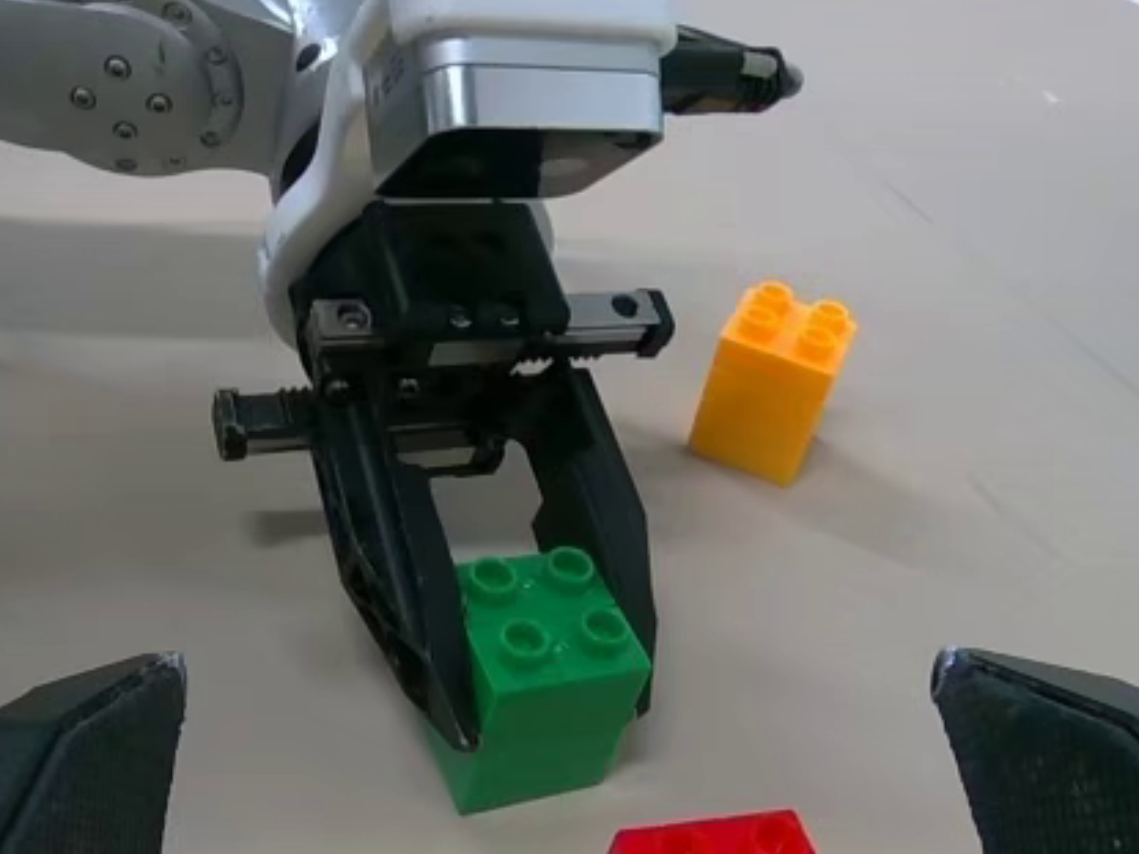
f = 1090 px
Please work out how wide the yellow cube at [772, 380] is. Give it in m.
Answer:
0.030 meters
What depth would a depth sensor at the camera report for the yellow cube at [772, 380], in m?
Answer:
0.268 meters
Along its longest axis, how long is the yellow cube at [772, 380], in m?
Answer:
0.046 meters
